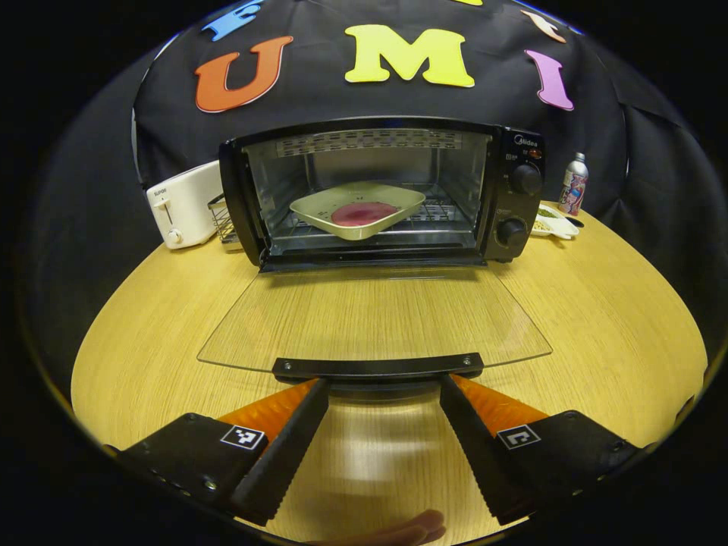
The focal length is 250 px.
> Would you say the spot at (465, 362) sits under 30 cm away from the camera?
yep
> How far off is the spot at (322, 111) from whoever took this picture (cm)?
46.0 cm
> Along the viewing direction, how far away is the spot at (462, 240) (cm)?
25.7 cm
